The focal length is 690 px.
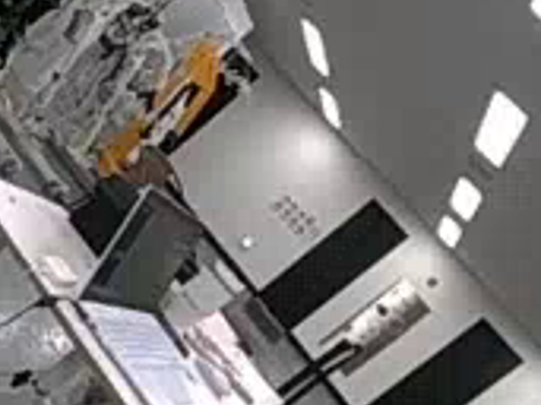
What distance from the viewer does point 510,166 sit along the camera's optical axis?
5.569 metres

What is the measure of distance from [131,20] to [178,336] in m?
3.235

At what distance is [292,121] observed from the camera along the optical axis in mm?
8437

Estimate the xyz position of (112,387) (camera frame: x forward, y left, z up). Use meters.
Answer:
(1.002, 0.238, -0.279)

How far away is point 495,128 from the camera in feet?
17.212

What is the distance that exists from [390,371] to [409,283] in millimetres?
1098

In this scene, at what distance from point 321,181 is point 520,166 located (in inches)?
127.92

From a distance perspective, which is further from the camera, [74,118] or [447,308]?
[447,308]

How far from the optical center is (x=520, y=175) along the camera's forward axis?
5.562 meters

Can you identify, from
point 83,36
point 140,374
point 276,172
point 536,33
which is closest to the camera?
point 140,374

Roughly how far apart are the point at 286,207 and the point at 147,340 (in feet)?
23.373

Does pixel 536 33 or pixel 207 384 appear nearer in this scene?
pixel 207 384

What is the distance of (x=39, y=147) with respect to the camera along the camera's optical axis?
16.050ft

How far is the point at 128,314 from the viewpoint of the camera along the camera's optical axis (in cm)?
129.3

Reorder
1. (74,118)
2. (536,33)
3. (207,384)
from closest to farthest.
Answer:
(207,384)
(536,33)
(74,118)

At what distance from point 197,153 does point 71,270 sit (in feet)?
23.478

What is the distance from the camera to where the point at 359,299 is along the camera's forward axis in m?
8.473

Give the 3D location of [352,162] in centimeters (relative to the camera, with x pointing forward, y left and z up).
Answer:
(848.4, -92.3, 46.1)

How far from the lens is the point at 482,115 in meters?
5.260

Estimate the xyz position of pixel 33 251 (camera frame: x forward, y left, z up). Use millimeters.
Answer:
(1131, 408, -84)

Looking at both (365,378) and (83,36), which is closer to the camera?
(83,36)

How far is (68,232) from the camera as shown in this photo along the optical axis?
4.607 feet

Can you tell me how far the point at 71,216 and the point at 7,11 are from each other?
212.1 centimetres
